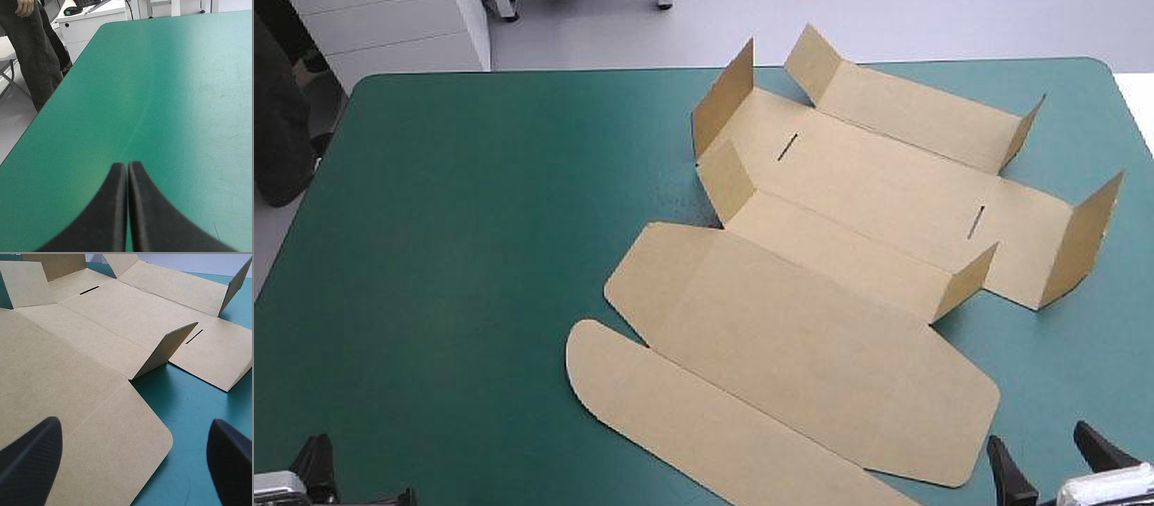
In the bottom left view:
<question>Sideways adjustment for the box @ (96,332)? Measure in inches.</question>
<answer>2.6 inches to the left, more or less.</answer>
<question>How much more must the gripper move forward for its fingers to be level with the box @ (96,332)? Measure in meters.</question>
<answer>Roughly 0.357 meters ahead of the tips.</answer>
